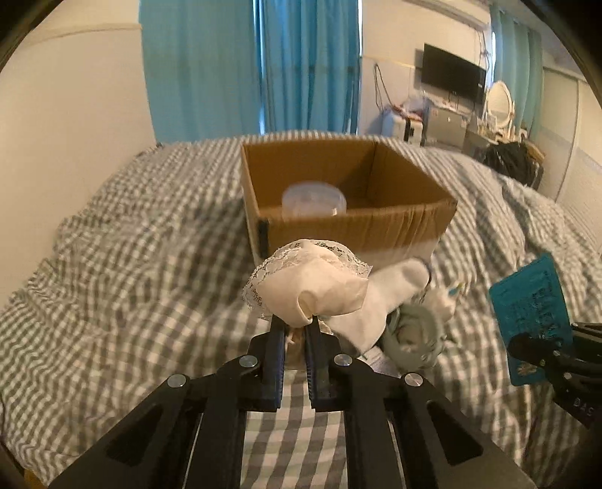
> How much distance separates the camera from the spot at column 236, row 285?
236 millimeters
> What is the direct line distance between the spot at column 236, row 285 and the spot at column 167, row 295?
77 millimeters
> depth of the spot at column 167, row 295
216 millimeters
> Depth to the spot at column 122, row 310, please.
209 millimeters
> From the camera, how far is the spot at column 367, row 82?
1563 millimeters
